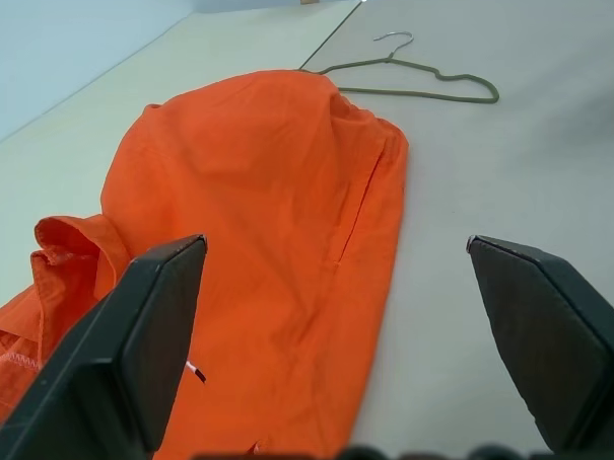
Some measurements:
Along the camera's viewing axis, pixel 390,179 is 307 millimeters out.
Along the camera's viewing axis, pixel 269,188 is 288 millimeters out.
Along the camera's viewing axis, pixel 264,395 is 212 millimeters out.
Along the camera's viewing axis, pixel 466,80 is 409 millimeters out.
